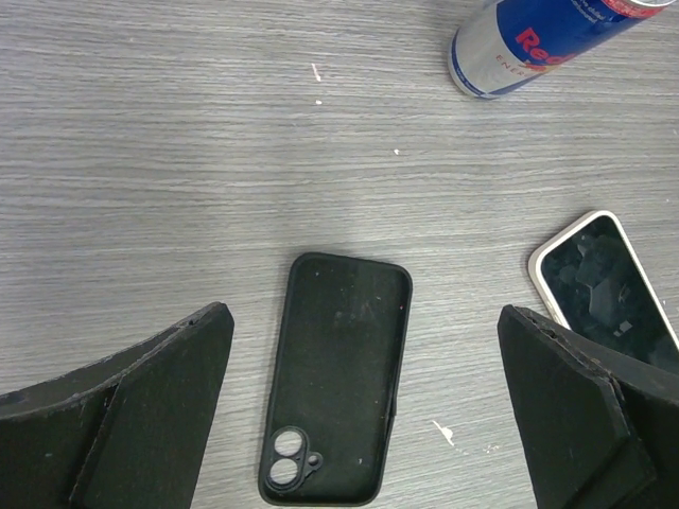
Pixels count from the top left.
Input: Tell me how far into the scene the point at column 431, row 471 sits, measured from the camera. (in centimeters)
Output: The point at column 431, row 471 sits about 30.1 cm away.
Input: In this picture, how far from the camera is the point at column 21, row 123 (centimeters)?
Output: Estimated at 25.2 cm.
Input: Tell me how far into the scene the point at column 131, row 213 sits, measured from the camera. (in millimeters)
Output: 262 mm or so.
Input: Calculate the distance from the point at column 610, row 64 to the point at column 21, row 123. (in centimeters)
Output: My estimate is 37.2 cm.
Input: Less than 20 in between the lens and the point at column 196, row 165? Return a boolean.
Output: true
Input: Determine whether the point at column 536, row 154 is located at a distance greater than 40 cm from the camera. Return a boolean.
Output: false
